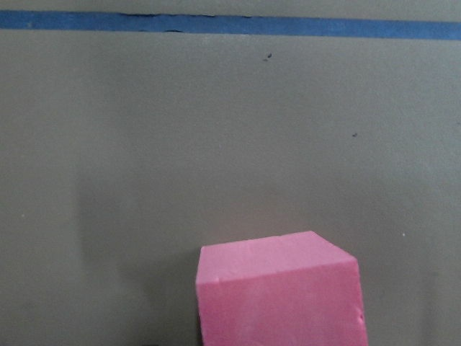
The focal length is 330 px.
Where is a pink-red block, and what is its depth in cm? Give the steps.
Pixel: (287, 290)
Edge pixels: (197, 288), (360, 288)
Apparent size = 360 − 197 = 163 px
Real size ≈ 6.0 cm
Depth = focal length × real size ÷ apparent size = 330 × 6.0 ÷ 163 = 12.1 cm
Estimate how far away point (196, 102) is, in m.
0.18
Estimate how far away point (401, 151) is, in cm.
18.8
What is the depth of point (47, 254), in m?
0.18
